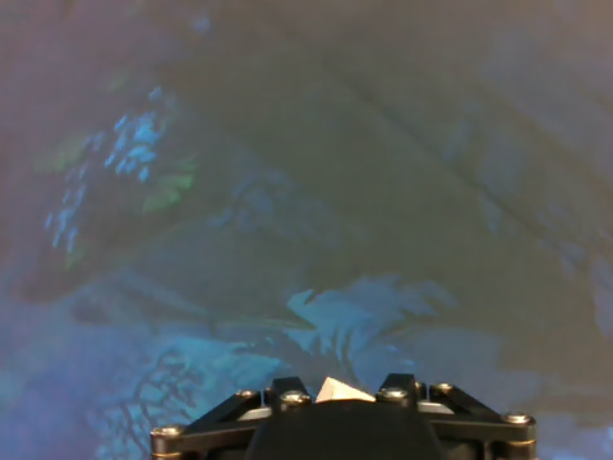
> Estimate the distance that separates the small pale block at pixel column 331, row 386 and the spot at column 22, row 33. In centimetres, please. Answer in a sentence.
Going straight from the small pale block at pixel column 331, row 386 to the spot at column 22, row 33 covers 24.1 centimeters.
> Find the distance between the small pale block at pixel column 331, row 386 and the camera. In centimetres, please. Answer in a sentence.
The small pale block at pixel column 331, row 386 sits 31.4 centimeters from the camera.
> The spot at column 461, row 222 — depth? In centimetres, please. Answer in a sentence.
The distance between the lens and the spot at column 461, row 222 is 32.6 centimeters.
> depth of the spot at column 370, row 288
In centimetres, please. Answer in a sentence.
Along the camera's viewing axis, the spot at column 370, row 288 is 32.0 centimeters out.
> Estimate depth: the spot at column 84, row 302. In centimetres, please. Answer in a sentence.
The picture puts the spot at column 84, row 302 at a depth of 30.4 centimeters.
